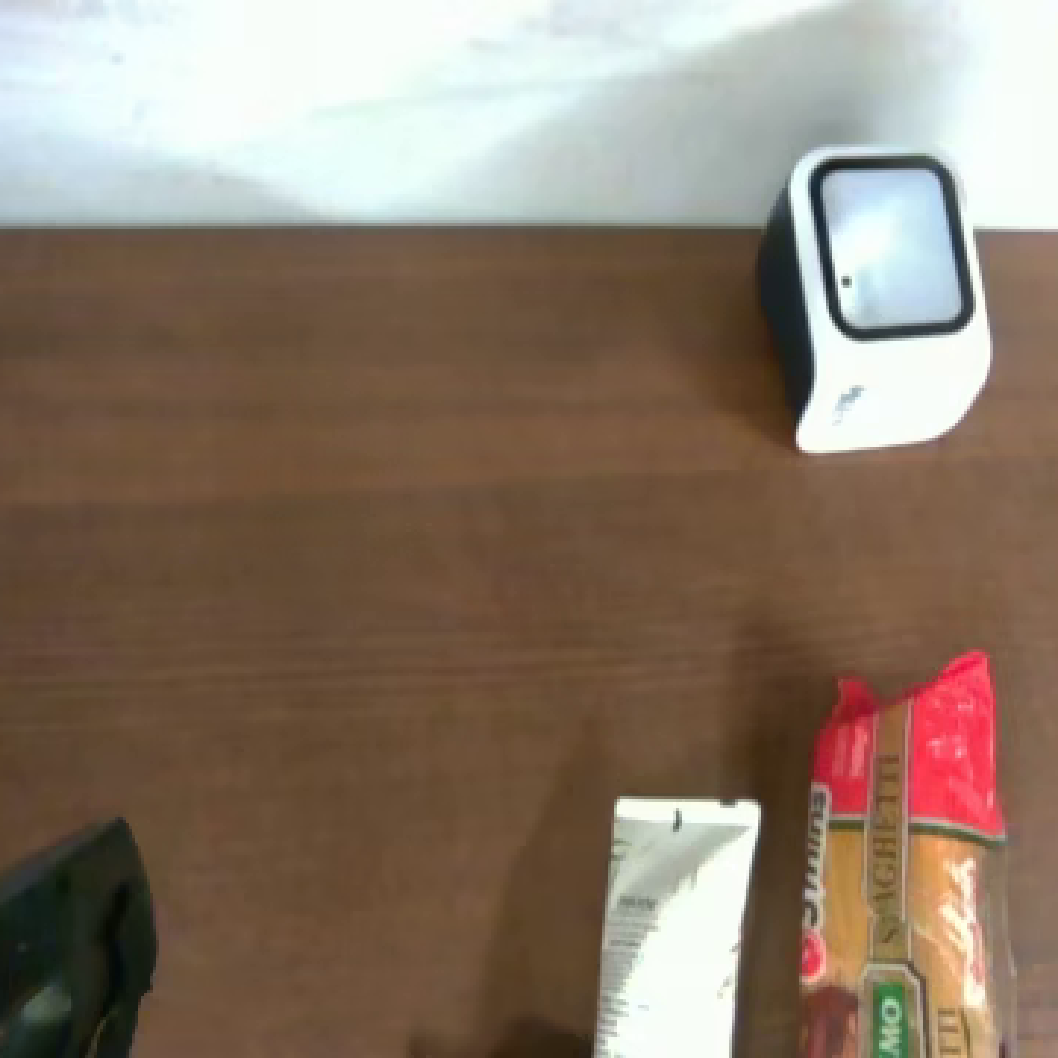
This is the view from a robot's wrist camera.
the white barcode scanner at 871,295 how wide
a: 16.6 centimetres
b: 26.7 centimetres
c: 6.4 centimetres
d: 10.3 centimetres
d: 10.3 centimetres

Seen from the camera, which is farther off, the packet at 903,886 or the white barcode scanner at 871,295?
a: the white barcode scanner
b: the packet
a: the white barcode scanner

Estimate how far the white barcode scanner at 871,295 lies from the packet at 903,886 in the physical scene.
a: 25.7 centimetres
b: 5.8 centimetres
c: 12.2 centimetres
d: 2.7 centimetres
a: 25.7 centimetres

